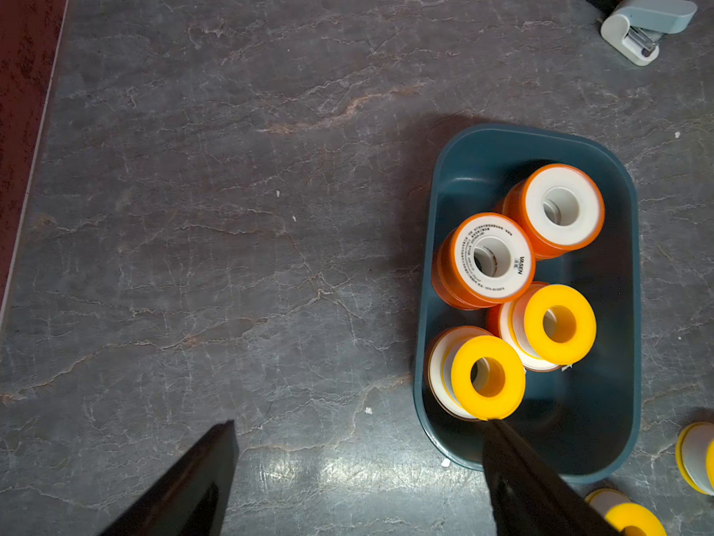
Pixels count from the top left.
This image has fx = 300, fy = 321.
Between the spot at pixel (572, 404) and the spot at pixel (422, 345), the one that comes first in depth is the spot at pixel (422, 345).
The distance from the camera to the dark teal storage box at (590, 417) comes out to 243 millimeters.
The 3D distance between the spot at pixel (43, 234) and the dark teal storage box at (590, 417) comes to 509 millimeters.
